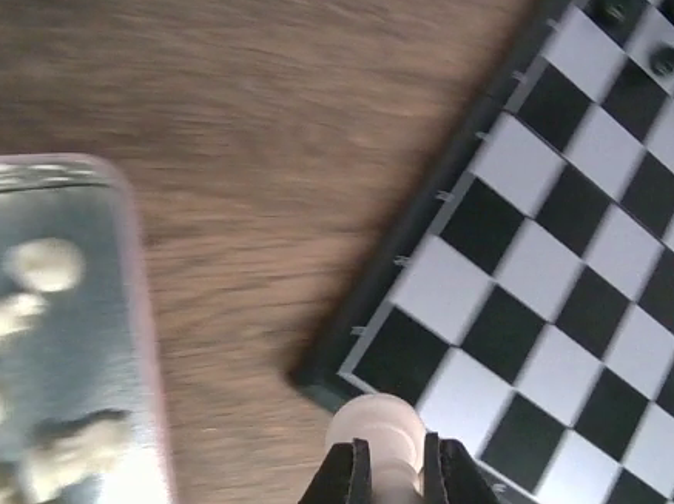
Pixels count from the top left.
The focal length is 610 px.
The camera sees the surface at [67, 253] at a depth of 215 mm.
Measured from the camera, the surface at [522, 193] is 247 mm away.
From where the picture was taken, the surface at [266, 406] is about 230 mm away.
